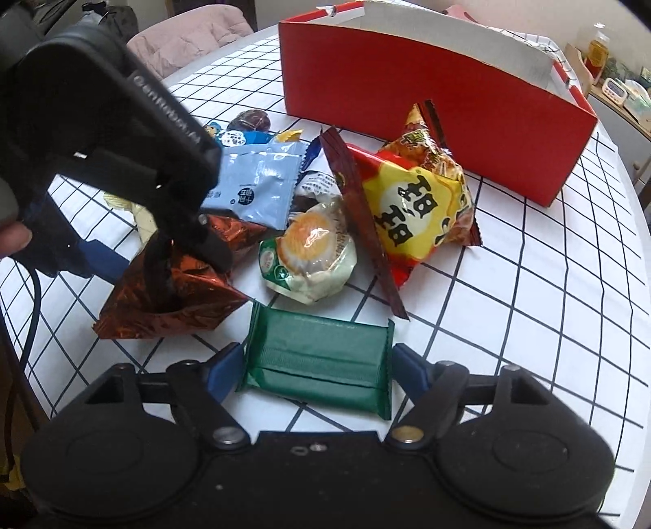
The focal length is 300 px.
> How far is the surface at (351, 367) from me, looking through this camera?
Around 13.7 cm.
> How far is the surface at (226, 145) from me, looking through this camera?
Around 21.5 cm.
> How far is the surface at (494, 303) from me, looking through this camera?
Around 17.7 cm.
